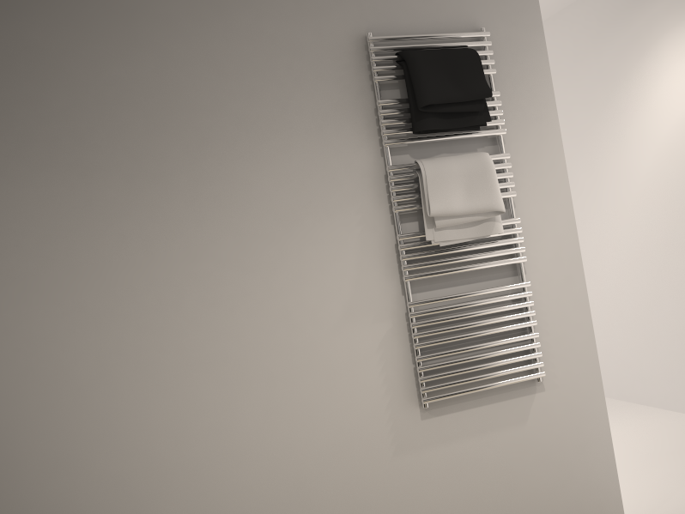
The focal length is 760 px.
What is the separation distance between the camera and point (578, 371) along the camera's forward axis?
2.78 m

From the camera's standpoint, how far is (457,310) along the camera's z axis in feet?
8.69

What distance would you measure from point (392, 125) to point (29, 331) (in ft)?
4.31

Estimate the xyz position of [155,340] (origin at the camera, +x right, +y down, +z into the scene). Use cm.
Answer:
(-56, 25, 235)

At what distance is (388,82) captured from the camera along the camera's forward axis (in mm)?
2612

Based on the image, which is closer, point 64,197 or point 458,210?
point 64,197

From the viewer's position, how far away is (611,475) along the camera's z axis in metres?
2.80

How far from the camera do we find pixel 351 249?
2545 mm

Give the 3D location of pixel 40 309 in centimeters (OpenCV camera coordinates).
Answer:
(-87, 15, 226)

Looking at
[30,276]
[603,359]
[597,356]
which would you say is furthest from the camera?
[603,359]

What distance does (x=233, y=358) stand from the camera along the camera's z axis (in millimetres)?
2417

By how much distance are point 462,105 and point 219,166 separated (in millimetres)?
843

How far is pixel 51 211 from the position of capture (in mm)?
2280

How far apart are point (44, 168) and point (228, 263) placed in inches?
24.2

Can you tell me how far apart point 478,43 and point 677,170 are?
1.92 metres

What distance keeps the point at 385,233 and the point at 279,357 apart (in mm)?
542

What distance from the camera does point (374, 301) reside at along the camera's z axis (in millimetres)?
2559

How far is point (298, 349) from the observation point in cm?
248

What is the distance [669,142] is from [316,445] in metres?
2.73

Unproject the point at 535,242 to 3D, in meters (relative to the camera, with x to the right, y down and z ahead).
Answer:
(0.70, -0.05, 2.75)

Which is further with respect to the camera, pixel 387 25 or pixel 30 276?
pixel 387 25

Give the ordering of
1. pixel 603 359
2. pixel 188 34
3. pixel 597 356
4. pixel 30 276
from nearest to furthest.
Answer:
pixel 30 276
pixel 188 34
pixel 597 356
pixel 603 359

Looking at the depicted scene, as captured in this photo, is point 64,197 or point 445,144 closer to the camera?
point 64,197
